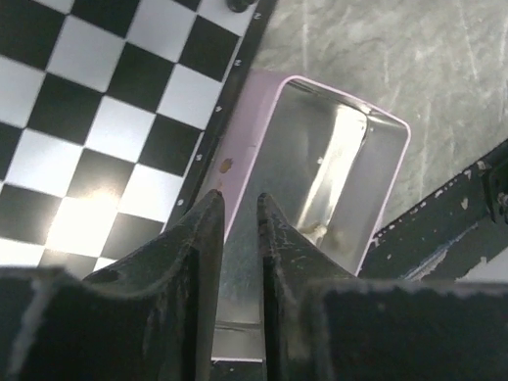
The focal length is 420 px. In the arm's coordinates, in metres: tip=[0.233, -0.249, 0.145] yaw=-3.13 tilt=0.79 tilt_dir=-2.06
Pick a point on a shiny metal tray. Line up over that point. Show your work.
Shiny metal tray: at (311, 150)
Going straight down, the gripper lands at: (160, 137)
Offset right in the picture ≈ 0.119 m
Offset up in the picture ≈ -0.021 m
Picture right, in the arm's axes = (cos(yaw), sin(yaw)) = (cos(-3.13), sin(-3.13)) = (-1.000, -0.012)
Picture up, in the arm's axes = (-sin(yaw), cos(yaw)) = (0.012, -1.000)
Move = offset right × picture right + offset up × picture up = 0.119 × (-1.000, -0.012) + (-0.021) × (0.012, -1.000) = (-0.119, 0.020) m
Goal = tip + move = (0.233, -0.249) + (-0.119, 0.020) = (0.114, -0.229) m
Length of the move = √((-0.119)² + 0.020²) = 0.121 m
Lined up before the move (within 0.02 m)? 0.121 ≥ 0.02, so no
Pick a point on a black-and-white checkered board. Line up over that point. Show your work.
Black-and-white checkered board: at (37, 65)
Going straight down, the gripper lands at: (160, 137)
Offset right in the picture ≈ -0.063 m
Offset up in the picture ≈ 0.044 m
Picture right, in the arm's axes = (cos(yaw), sin(yaw)) = (cos(-3.13), sin(-3.13)) = (-1.000, -0.012)
Picture up, in the arm's axes = (-sin(yaw), cos(yaw)) = (0.012, -1.000)
Move = offset right × picture right + offset up × picture up = -0.063 × (-1.000, -0.012) + 0.044 × (0.012, -1.000) = (0.064, -0.043) m
Goal = tip + move = (0.233, -0.249) + (0.064, -0.043) = (0.297, -0.292) m
Length of the move = √(0.064² + (-0.043)²) = 0.077 m
Lined up before the move (within 0.02 m)? 0.077 ≥ 0.02, so no
